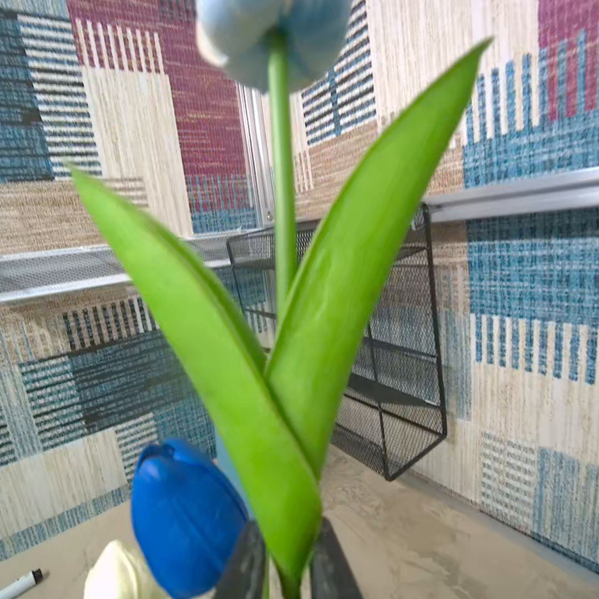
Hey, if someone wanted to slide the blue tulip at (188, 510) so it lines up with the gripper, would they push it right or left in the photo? right
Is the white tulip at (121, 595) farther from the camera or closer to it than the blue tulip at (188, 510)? farther
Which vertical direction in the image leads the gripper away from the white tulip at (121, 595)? up
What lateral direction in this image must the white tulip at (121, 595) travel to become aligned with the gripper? right
